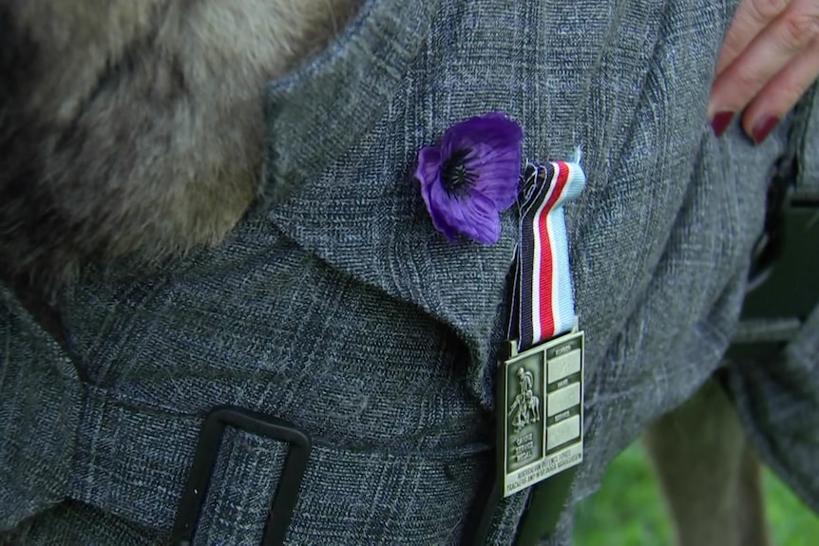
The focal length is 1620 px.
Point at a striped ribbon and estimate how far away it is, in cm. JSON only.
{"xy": [543, 254], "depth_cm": 77.7}
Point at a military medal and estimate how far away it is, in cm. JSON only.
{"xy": [542, 341], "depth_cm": 79.0}
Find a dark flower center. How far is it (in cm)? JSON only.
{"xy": [458, 175], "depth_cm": 73.2}
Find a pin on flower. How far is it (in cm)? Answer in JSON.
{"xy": [472, 177], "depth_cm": 73.4}
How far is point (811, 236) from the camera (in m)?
1.002
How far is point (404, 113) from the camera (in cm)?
72.6
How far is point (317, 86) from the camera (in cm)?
68.2
